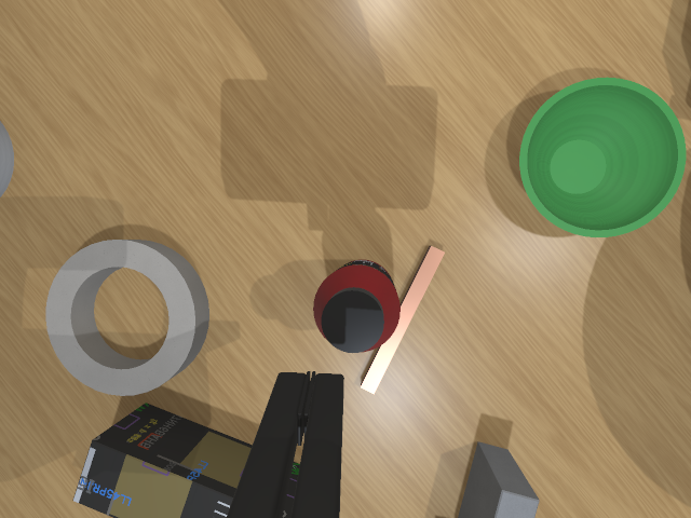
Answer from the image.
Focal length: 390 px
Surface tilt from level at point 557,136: 41°
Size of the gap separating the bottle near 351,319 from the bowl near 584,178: 103 mm
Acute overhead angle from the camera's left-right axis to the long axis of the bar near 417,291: 64°
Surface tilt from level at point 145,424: 90°
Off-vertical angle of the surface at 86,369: 90°
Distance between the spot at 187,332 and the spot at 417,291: 169 mm
